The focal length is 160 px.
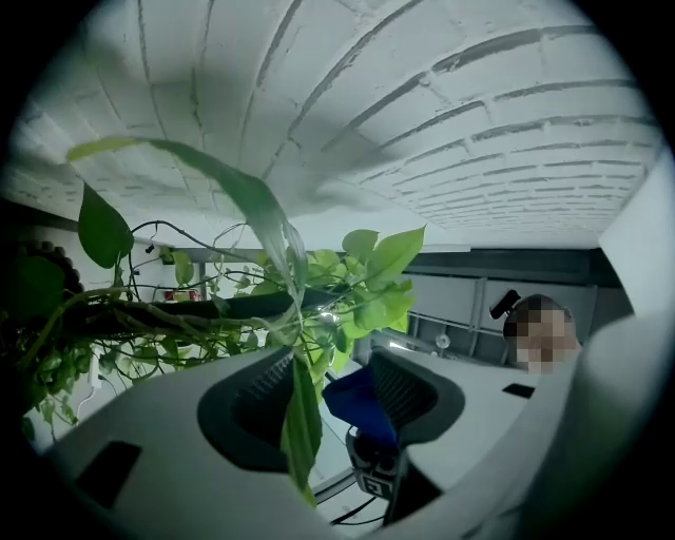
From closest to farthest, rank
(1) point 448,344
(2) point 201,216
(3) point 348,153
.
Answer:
(3) point 348,153 < (2) point 201,216 < (1) point 448,344

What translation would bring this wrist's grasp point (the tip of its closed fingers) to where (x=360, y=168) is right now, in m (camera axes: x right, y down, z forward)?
(0.043, -0.260, 0.183)

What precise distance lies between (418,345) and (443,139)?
2.77 meters

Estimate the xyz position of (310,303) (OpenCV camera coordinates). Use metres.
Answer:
(-0.080, 0.111, 0.504)

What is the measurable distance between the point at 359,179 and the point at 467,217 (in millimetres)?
528

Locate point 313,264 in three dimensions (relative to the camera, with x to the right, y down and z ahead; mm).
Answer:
(-101, -22, 738)

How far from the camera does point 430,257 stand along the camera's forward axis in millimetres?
2169

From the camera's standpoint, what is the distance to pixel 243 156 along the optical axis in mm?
234

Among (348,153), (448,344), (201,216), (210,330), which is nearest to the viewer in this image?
(348,153)

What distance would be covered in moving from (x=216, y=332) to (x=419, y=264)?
2.56 metres

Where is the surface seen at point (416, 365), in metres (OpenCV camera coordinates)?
(0.039, 0.047, 0.066)

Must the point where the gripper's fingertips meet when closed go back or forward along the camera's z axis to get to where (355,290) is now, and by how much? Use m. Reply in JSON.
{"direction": "forward", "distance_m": 0.315}

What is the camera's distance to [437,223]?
2.194ft

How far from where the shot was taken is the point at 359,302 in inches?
15.87

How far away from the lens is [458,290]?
65.55 inches

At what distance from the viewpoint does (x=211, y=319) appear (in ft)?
1.09

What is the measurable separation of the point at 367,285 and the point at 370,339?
3.16 m

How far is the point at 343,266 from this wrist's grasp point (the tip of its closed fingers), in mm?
614

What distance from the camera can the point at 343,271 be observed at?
712 mm

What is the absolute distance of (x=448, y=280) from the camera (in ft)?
5.82

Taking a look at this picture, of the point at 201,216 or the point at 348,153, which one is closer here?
the point at 348,153

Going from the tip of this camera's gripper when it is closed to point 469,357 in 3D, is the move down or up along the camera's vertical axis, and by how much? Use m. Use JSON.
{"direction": "down", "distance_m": 1.159}

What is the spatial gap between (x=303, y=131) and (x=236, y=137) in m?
0.11

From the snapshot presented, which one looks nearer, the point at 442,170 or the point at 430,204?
the point at 442,170

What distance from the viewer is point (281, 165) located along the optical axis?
277 millimetres

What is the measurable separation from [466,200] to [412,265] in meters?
2.19

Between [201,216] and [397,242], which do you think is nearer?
[397,242]
